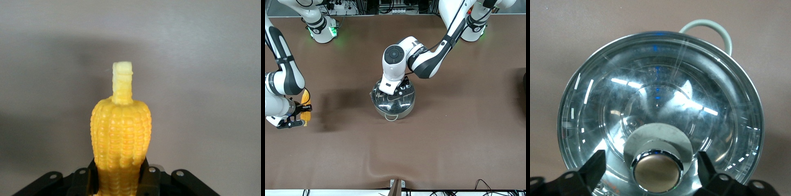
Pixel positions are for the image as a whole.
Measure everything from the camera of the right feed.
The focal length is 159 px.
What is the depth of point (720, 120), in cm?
18.4
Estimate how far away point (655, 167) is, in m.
0.128
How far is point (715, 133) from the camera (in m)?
0.189
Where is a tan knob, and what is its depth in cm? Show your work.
Location: (655, 173)
Opposite edges: (634, 173), (679, 173)
Span in the image = 679 - 634 = 45 px
Real span ≈ 3.7 cm
Depth = focal length × real span / span in the image = 159 × 3.7 / 45 = 13.1 cm
